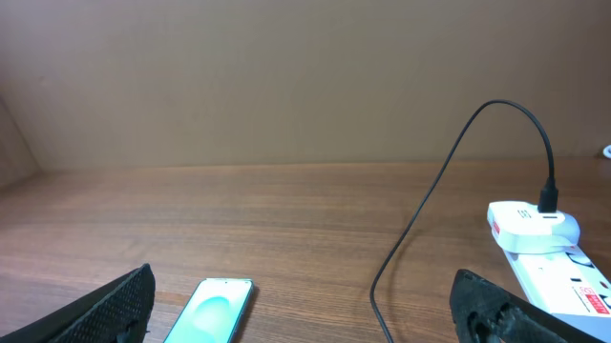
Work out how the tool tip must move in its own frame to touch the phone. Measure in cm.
Left 9.6 cm; down 19.6 cm; forward 14.3 cm.
